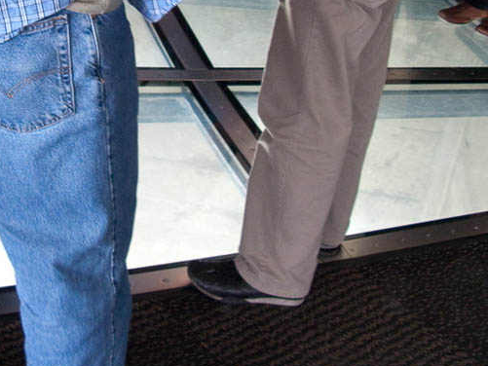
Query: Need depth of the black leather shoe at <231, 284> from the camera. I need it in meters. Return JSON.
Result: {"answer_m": 3.07}
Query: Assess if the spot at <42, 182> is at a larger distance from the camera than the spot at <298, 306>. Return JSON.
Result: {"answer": false}
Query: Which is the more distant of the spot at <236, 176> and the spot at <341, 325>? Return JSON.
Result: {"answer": "spot at <236, 176>"}
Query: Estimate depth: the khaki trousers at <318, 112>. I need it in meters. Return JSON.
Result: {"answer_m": 2.92}
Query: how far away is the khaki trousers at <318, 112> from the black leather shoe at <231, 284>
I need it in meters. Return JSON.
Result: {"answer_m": 0.49}
